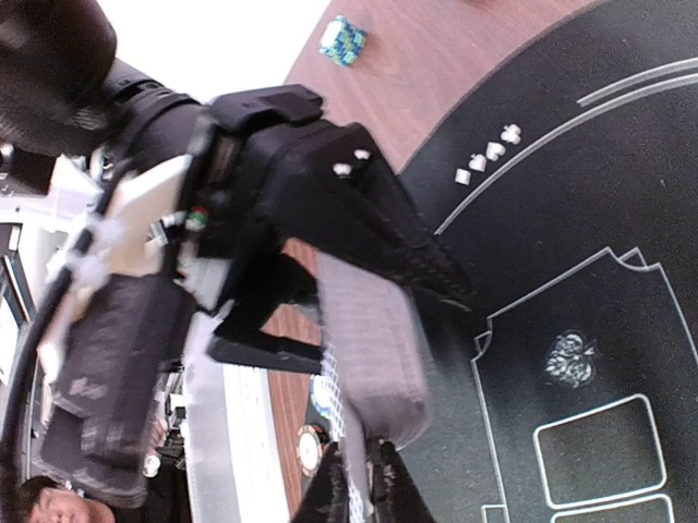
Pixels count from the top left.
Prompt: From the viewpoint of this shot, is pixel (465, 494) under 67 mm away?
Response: no

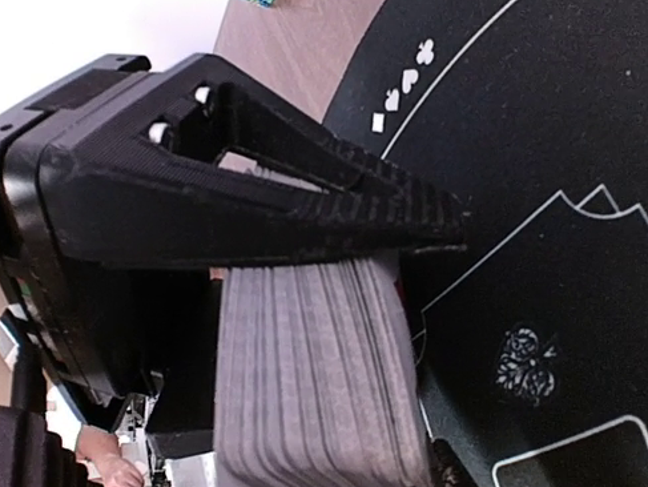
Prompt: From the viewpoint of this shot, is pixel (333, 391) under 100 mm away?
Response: yes

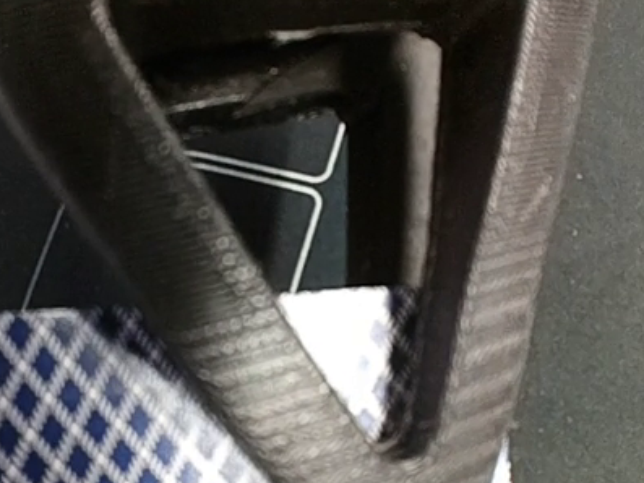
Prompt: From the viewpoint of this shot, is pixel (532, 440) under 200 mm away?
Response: yes

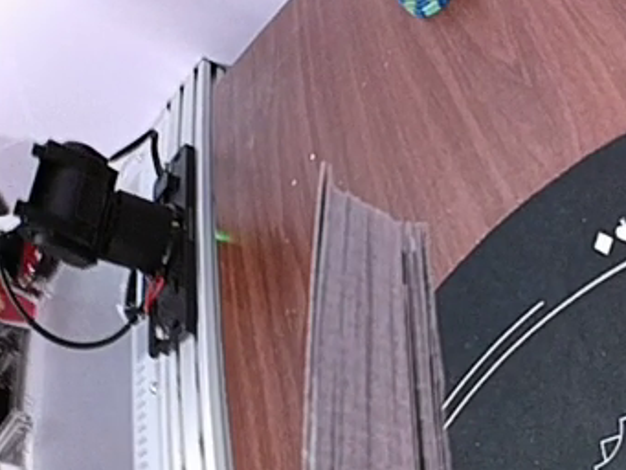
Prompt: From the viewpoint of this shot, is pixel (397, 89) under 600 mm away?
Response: yes

